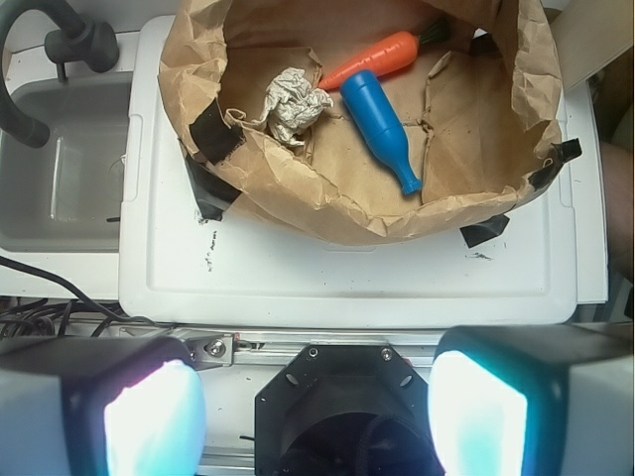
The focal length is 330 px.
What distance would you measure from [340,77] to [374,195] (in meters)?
0.109

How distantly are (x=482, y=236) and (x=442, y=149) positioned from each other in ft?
0.280

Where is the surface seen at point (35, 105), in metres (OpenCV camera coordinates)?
(-0.300, -0.155, 0.339)

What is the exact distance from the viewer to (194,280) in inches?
11.40

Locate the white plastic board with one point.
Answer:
(347, 279)

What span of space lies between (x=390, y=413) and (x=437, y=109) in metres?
0.254

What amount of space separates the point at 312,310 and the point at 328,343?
0.101 feet

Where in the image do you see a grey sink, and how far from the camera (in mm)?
(60, 169), 367 mm

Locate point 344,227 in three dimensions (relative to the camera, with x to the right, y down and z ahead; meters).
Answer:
(0.022, -0.008, 0.170)

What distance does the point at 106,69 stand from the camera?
1.056 feet

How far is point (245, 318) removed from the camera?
0.931ft

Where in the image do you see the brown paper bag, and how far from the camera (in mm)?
[327,203], 160 mm

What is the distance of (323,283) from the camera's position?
0.935 feet

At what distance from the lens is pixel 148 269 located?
0.291 meters

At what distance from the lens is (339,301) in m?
0.283

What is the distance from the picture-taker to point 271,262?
0.946 ft

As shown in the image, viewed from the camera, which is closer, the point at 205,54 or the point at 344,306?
the point at 205,54

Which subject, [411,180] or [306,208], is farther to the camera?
[411,180]

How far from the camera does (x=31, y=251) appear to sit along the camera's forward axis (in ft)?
1.040
